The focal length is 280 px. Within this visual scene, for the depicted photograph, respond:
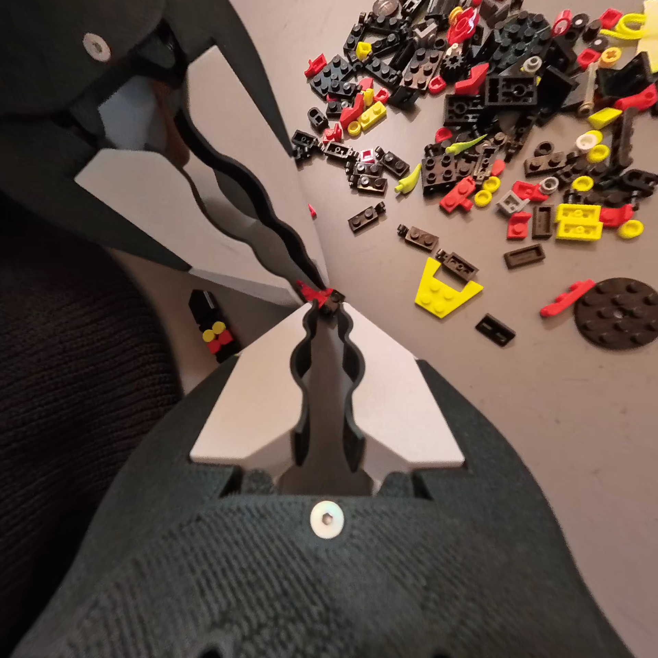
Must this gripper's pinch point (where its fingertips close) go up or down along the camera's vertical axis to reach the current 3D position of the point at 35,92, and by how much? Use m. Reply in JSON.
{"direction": "up", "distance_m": 0.048}

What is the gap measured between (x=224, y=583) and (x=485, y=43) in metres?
0.241

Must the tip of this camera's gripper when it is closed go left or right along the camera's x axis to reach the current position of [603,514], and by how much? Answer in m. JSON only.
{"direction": "right", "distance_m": 0.119}

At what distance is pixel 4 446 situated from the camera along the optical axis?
12.9cm

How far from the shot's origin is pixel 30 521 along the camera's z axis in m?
0.127

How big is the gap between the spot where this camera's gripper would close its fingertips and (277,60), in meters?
0.178

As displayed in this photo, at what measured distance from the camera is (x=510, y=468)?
2.45 inches

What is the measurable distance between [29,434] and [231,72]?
0.186 m

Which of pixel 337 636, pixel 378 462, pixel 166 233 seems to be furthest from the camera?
pixel 166 233

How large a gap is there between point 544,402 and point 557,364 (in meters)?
0.019

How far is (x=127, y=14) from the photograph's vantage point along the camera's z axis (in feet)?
0.254

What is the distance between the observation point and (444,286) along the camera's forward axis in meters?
0.144

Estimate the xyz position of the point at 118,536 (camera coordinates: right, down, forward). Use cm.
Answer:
(-3.9, 3.8, 5.1)

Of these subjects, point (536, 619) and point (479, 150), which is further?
point (479, 150)

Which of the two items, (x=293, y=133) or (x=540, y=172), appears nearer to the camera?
(x=540, y=172)

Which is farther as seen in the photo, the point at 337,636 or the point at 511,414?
the point at 511,414

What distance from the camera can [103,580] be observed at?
0.046 meters

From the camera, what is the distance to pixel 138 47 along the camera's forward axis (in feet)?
0.269

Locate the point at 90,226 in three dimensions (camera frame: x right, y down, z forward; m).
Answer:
(-0.076, -0.033, 0.088)

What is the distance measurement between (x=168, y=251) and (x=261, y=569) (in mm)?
101

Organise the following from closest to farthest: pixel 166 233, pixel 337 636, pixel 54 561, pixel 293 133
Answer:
pixel 337 636, pixel 166 233, pixel 54 561, pixel 293 133

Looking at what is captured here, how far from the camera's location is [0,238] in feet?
0.609

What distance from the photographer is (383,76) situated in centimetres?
16.6

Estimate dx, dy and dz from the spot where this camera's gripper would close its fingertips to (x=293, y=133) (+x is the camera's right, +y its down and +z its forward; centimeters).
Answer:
(-2.3, -11.4, 2.9)

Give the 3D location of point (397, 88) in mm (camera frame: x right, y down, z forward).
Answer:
(40, -140, 162)

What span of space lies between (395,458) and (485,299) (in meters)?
0.110

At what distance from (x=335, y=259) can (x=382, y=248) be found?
0.028m
